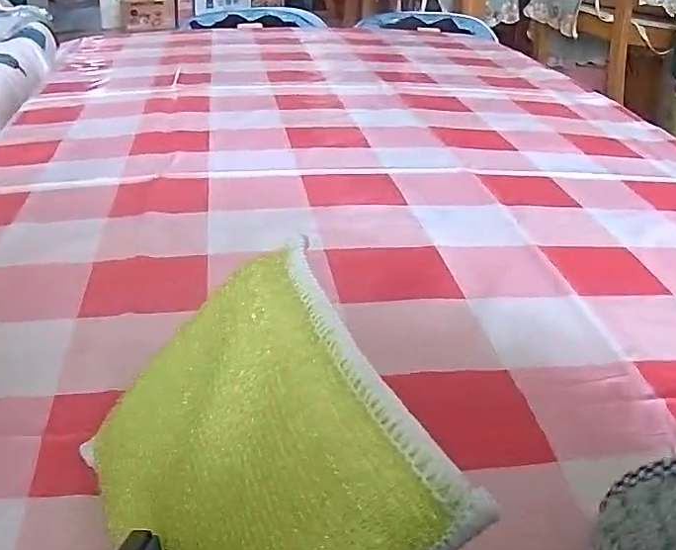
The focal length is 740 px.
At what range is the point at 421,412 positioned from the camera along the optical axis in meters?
0.249

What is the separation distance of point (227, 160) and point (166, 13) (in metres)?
3.956

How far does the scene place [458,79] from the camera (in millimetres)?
751

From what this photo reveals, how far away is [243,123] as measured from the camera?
0.560 meters

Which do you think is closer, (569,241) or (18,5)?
(569,241)

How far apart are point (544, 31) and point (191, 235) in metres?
2.146

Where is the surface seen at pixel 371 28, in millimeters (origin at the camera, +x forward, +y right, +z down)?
(1047, 53, -365)

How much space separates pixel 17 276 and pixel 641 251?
325 millimetres

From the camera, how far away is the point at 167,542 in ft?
0.432

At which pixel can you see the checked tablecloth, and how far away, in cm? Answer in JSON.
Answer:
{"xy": [406, 191], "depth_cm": 43.8}

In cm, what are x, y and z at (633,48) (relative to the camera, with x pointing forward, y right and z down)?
(232.8, 102.3, -80.1)

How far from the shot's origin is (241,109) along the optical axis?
0.598 metres

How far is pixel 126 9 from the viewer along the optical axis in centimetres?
405.7

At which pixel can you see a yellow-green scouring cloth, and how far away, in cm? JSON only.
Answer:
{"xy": [278, 459], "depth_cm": 12.8}

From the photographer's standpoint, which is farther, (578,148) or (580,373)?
(578,148)

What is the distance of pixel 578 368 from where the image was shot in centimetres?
27.7

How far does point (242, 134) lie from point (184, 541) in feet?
1.443

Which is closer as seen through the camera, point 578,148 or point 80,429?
point 80,429

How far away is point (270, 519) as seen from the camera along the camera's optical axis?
0.403 ft
